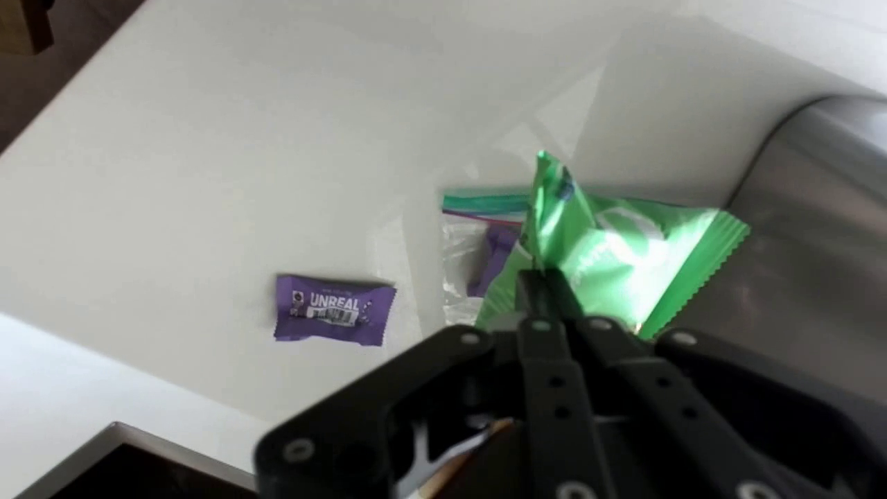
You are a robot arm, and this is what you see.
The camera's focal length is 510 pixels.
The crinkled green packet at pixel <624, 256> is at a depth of 16.2 centimetres.
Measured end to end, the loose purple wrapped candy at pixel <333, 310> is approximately 7.2 centimetres.
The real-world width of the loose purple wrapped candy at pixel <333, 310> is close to 3.8 centimetres.
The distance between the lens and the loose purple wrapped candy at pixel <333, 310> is 32.1 centimetres.
